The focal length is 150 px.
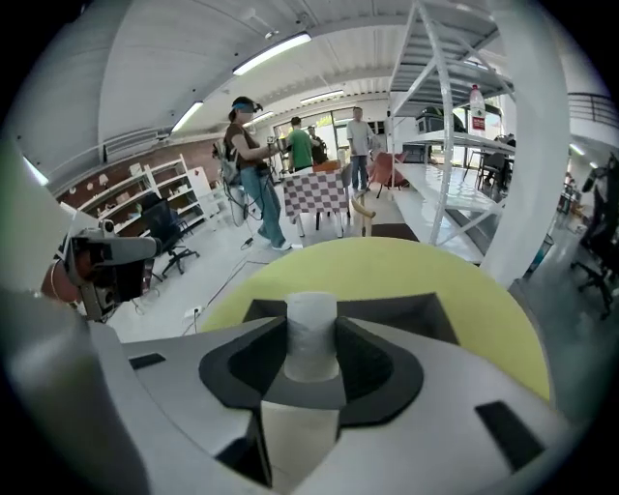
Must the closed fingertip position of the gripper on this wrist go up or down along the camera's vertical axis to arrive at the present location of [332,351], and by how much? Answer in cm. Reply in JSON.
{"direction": "down", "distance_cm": 2.8}

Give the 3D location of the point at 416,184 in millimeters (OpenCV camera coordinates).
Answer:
(959, -569, 1107)

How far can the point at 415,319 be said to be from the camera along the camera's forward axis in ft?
0.53

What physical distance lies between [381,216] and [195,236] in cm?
384.1

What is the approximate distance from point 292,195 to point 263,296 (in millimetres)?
1485

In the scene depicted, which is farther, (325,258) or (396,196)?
(396,196)

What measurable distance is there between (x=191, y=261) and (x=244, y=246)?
95.7 centimetres

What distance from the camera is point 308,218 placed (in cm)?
239.6

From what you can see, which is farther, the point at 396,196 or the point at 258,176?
the point at 396,196

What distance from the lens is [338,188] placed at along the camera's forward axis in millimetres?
1375

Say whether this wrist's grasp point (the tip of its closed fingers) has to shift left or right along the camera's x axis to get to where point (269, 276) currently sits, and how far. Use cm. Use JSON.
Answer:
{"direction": "left", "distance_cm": 8.7}

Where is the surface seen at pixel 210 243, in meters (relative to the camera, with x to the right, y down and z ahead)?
(-1.861, -0.058, 2.377)

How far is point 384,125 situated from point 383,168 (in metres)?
3.15

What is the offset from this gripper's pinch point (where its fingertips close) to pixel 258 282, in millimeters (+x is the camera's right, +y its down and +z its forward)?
(-108, 27, 198)

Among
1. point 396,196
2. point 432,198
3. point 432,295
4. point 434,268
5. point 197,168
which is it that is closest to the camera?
point 432,295

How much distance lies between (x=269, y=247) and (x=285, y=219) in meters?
0.83

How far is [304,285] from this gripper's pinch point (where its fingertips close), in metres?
0.17

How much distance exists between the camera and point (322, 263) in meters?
0.32

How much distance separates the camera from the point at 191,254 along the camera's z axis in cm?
214.0

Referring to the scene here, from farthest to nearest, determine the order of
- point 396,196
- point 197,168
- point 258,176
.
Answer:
point 197,168 > point 396,196 > point 258,176

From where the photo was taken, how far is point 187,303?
1.24 m

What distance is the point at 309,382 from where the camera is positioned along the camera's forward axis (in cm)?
9.2

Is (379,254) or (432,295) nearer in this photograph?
(432,295)

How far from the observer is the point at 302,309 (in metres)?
0.10

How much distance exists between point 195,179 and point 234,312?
4.81m

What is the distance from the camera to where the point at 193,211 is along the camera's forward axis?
386.8 centimetres

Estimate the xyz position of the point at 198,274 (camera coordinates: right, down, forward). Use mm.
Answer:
(-1500, 371, 1646)
